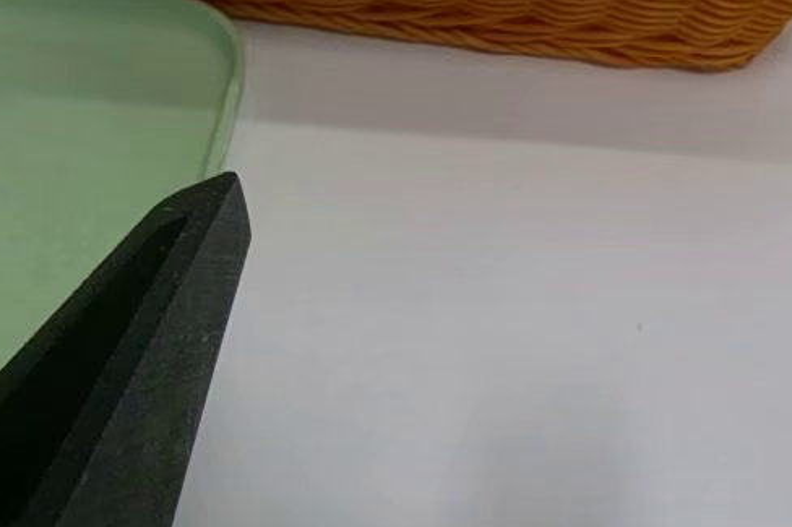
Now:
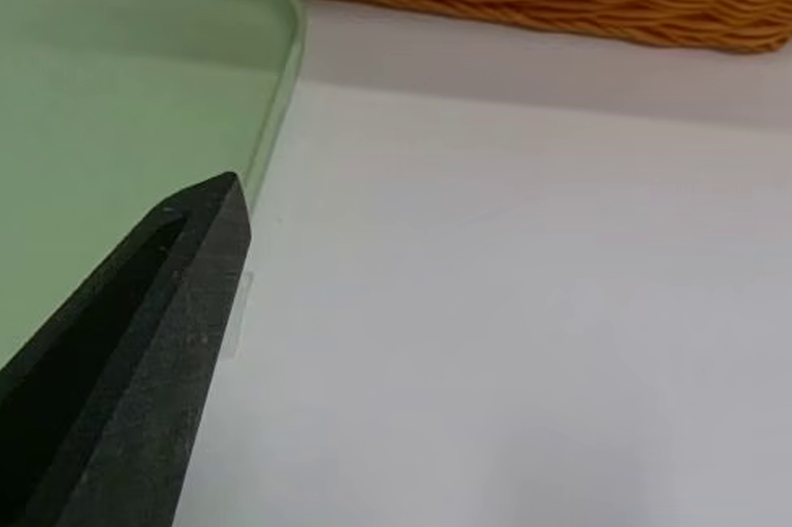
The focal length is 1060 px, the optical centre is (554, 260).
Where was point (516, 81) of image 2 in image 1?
[471, 111]
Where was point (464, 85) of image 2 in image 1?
[416, 117]
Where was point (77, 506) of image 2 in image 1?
on the gripper
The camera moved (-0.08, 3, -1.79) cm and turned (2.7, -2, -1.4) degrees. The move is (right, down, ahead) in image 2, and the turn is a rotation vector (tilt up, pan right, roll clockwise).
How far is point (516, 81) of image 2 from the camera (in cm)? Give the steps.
Match in image 1: (471, 111)
Lens distortion: small
Without the rotation = (471, 111) rotated by (-2.7, 2, 1.4) degrees = (512, 160)
Disparity in y = 160 - 81 = 79 px
Pixels from centre = 160 - 260 = -100 px
Depth = (focal length * move down - pixels from centre * move ahead) / disparity = (1060 * 3 - (-100) * (-1.79)) / 79 = (3180 - 179) / 79 = 3001 / 79 = 38.0 cm
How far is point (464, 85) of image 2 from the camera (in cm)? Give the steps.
Match in image 1: (416, 117)
Lens distortion: small
Without the rotation = (416, 117) rotated by (-2.7, 2, 1.4) degrees = (457, 165)
Disparity in y = 165 - 85 = 80 px
Pixels from centre = 165 - 260 = -95 px
Depth = (focal length * move down - pixels from centre * move ahead) / disparity = (1060 * 3 - (-95) * (-1.79)) / 80 = (3180 - 170.05) / 80 = 3009.95 / 80 = 37.6 cm
